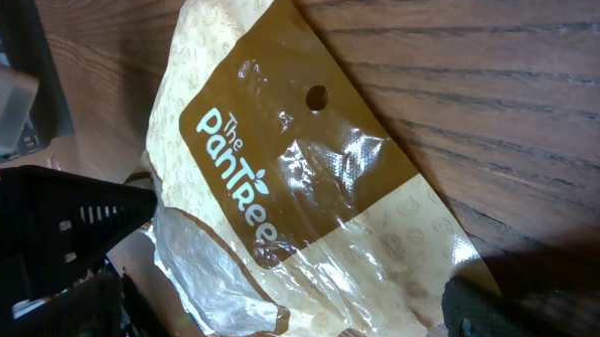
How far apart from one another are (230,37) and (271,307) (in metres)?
0.10

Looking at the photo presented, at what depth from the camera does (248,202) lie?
12.2 cm

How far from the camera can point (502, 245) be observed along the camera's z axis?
84 mm

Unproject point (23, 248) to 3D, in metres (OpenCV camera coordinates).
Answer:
(-0.139, 0.041, 0.159)

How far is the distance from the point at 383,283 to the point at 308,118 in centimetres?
5.7

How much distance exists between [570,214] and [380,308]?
0.195ft

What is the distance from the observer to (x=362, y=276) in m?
0.11

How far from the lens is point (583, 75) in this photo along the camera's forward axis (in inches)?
2.49

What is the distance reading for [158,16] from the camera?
0.17 metres

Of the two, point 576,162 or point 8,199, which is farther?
point 8,199

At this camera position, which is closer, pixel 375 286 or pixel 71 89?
pixel 375 286

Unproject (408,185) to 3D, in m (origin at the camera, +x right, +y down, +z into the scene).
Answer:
(0.031, 0.005, 0.094)

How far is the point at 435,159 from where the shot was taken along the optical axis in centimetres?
8.9

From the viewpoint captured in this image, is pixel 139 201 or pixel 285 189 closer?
pixel 285 189

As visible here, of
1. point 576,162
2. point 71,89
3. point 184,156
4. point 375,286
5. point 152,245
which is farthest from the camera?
point 71,89

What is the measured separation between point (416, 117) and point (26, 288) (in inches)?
8.01

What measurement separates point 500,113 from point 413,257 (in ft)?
0.15

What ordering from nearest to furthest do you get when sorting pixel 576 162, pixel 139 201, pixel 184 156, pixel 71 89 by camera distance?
1. pixel 576 162
2. pixel 184 156
3. pixel 139 201
4. pixel 71 89

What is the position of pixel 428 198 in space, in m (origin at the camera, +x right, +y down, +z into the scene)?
(0.036, 0.009, 0.093)

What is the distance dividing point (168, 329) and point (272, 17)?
1.375 ft

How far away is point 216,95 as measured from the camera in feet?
0.40

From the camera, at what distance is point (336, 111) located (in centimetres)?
9.8

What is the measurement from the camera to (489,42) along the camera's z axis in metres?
0.07
